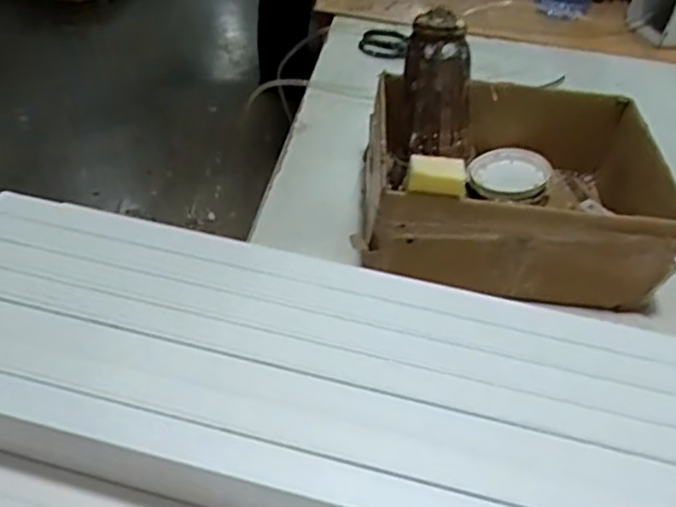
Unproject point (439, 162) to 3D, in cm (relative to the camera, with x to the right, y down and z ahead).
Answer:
(9.7, -8.8, 64.7)

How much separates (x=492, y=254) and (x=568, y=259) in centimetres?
7.6

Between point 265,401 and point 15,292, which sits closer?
point 265,401

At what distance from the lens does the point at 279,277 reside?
1.546 feet

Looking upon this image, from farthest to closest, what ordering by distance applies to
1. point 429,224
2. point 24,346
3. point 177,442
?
point 429,224, point 24,346, point 177,442

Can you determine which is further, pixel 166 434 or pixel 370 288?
pixel 370 288

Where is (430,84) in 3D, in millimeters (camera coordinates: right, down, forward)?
(93, -170, 677)

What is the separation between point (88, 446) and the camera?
0.375 meters

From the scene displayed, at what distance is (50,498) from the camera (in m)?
0.388

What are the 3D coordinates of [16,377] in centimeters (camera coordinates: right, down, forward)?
(-19.5, 7.6, 39.3)

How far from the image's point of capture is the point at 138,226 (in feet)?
1.659

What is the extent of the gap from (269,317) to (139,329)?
8.6cm

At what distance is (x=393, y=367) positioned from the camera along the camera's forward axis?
16.86 inches

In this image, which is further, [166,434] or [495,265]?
[495,265]

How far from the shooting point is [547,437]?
400mm

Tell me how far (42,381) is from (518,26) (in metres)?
1.107

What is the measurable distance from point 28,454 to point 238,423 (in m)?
0.134

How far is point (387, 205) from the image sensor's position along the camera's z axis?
0.652 metres

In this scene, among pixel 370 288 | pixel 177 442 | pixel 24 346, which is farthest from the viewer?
pixel 370 288

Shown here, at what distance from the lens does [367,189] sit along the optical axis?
0.816m

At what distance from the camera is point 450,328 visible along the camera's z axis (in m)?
0.454

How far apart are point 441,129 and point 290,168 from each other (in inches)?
9.36

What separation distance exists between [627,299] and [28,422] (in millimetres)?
593
